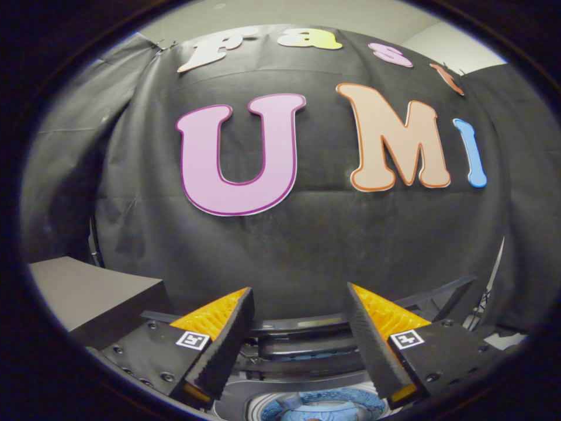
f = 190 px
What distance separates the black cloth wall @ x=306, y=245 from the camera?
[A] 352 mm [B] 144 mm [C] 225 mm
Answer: A
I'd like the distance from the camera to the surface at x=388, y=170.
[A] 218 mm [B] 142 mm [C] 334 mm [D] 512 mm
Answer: C
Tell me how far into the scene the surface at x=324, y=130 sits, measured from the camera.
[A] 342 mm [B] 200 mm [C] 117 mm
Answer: A
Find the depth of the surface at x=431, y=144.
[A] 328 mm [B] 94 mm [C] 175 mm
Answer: A
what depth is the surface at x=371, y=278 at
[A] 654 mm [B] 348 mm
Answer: B
